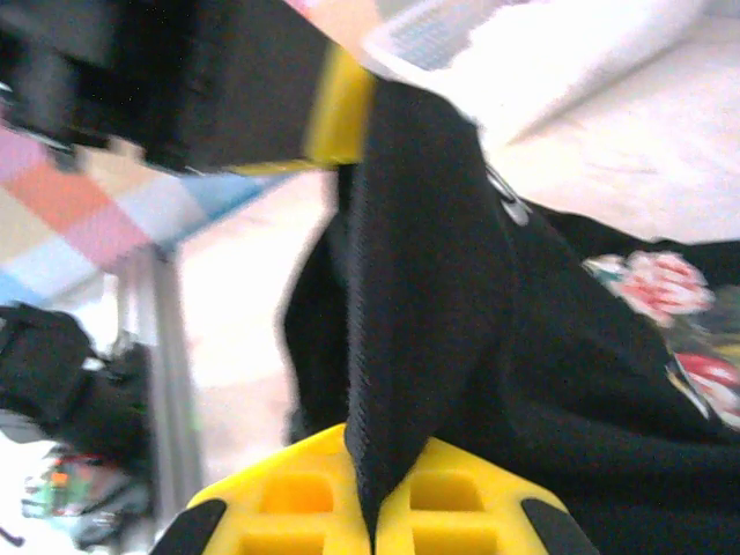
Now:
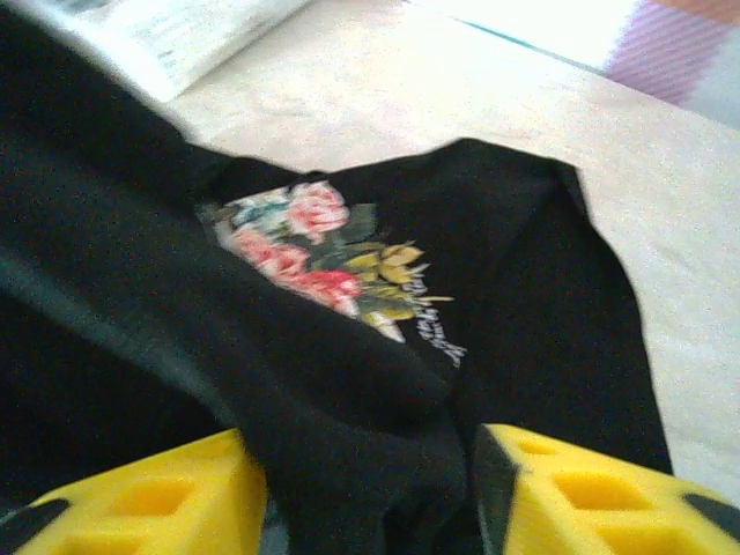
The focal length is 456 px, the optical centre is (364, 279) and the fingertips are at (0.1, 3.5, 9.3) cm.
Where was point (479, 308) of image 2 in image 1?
out of view
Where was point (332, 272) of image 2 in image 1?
[691, 356]
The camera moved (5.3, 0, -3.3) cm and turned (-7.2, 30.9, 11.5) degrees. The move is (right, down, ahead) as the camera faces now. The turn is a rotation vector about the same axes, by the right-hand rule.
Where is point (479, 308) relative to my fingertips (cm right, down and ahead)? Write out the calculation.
Match in image 1: out of view, so can't triangulate
Estimated depth ≈ 34.1 cm
Right of the camera = (x − centre x) × depth / focal length = (479 − 364) × 34.1 / 456 = 8.6 cm
Down from the camera = (y − centre y) × depth / focal length = (308 − 279) × 34.1 / 456 = 2.2 cm
Offset = (right, down, depth) − fingertips = (8.6, 2.2, 34.1) − (0.1, 3.5, 9.3) = (8.5, -1.3, 24.8) cm
Would the fingertips close on that exact spot? no
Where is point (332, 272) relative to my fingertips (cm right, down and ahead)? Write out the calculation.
Match in image 1: (691, 356)
Lens distortion: small
With the camera's turn undone = (691, 356) rotated by (7.2, -30.9, -11.5) degrees = (404, 256)
Parallax in x = 404 − 332 = 72 px
Pixels from centre = 404 − 364 = 40 px
Depth = (focal length × move right − pixels from centre × move ahead) / parallax = (456 × 5.3 − 40 × (-3.3)) / 72 = (2416.8 − (-132)) / 72 = 2548.8 / 72 = 35.4 cm
Right of the camera = (x − centre x) × depth / focal length = (332 − 364) × 35.4 / 456 = -2.5 cm
Down from the camera = (y − centre y) × depth / focal length = (272 − 279) × 35.4 / 456 = -0.5 cm
Offset = (right, down, depth) − fingertips = (-2.5, -0.5, 35.4) − (0.1, 3.5, 9.3) = (-2.6, -4.0, 26.1) cm
Would the fingertips close on that exact spot? no
